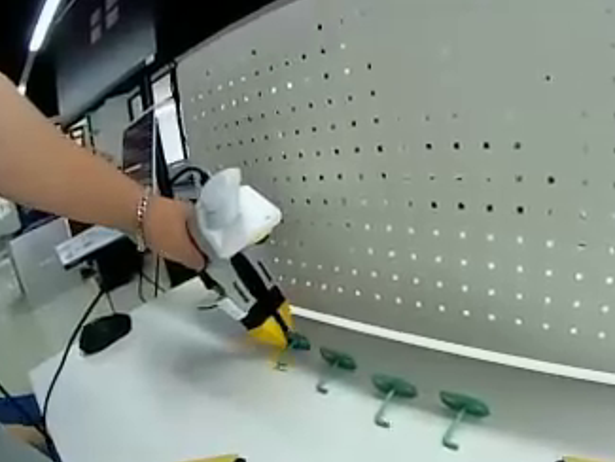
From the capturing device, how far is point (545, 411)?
25.6cm

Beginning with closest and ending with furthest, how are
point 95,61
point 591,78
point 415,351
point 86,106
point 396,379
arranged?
point 591,78 < point 396,379 < point 415,351 < point 95,61 < point 86,106

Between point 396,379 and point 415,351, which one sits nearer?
point 396,379

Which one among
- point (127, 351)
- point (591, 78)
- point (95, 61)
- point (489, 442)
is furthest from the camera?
point (95, 61)

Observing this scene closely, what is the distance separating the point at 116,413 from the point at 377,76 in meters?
0.437

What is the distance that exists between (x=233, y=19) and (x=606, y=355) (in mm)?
4898

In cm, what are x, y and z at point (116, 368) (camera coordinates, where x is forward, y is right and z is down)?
(47.9, -26.9, 17.3)

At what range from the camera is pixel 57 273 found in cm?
356.2

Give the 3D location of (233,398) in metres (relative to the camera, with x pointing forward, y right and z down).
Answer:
(0.375, -0.080, 0.164)

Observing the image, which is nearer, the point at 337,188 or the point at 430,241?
the point at 430,241

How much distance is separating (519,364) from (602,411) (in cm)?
9.7

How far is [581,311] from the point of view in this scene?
10.45 inches

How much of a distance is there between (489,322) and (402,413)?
0.117m

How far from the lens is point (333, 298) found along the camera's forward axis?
0.467 metres

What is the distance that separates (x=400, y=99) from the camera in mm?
329

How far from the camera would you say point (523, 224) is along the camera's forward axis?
0.285 meters

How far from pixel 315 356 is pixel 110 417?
0.811ft

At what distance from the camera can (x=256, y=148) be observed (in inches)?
18.95

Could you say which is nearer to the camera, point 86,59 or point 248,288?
point 248,288

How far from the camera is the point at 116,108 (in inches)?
199.43

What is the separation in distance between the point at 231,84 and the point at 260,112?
68 mm

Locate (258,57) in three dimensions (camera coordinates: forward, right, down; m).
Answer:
(0.433, -0.064, -0.200)

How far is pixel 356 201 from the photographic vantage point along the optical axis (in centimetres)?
39.8
